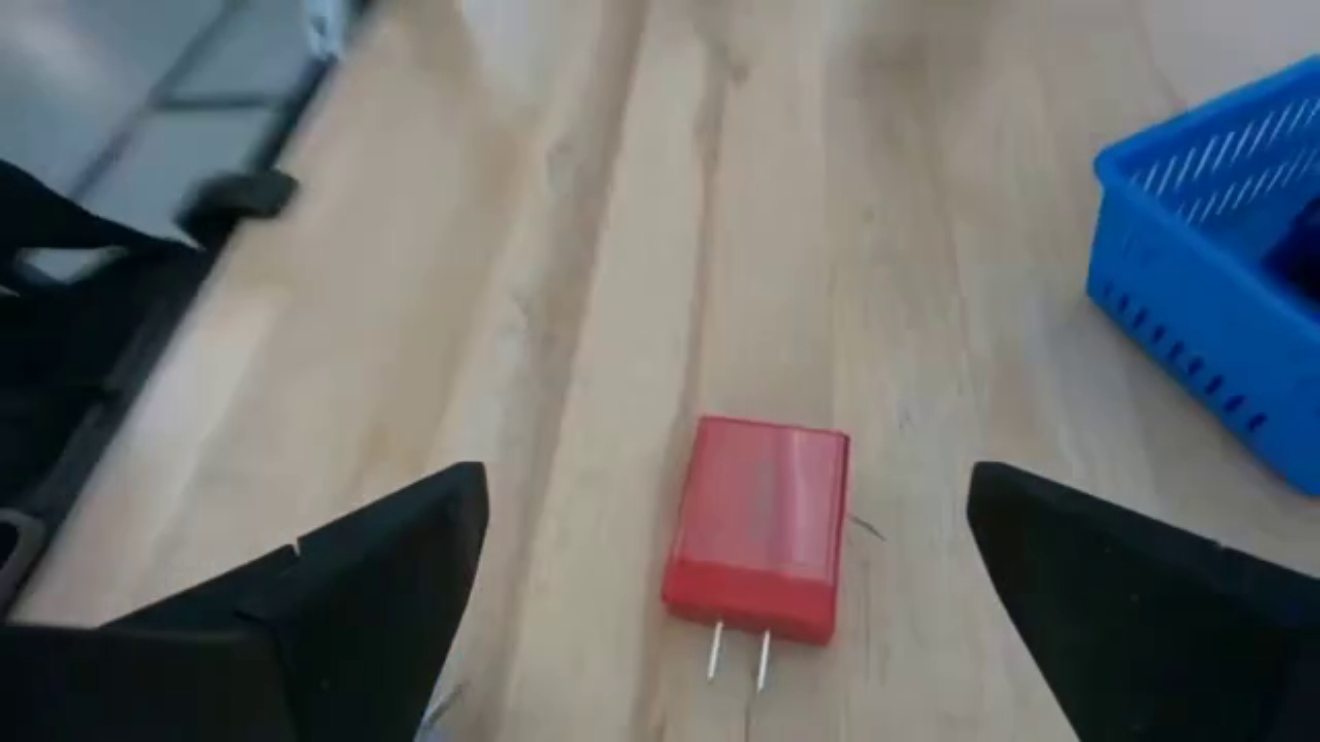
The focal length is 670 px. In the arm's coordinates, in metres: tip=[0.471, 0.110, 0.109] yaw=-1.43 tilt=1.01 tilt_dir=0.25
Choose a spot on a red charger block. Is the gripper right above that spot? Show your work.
Red charger block: pixel (753, 555)
Going straight down, the gripper lands at: (757, 615)
Offset right in the image ≈ 0.000 m
Offset up in the image ≈ 0.014 m
Image right, in the arm's axes = (cos(yaw), sin(yaw)) = (cos(-1.43), sin(-1.43)) = (0.140, -0.990)
Image up, in the arm's axes = (-sin(yaw), cos(yaw)) = (0.990, 0.140)
Move = offset right × image right + offset up × image up = 0.000 × (0.140, -0.990) + 0.014 × (0.990, 0.140) = (0.014, 0.002) m
New position = tip + move = (0.471, 0.110) + (0.014, 0.002) = (0.485, 0.112) m
Distance to move = √(0.014² + 0.002²) = 0.014 m
Lined up (within 0.02 m)? 0.014 < 0.02, so yes
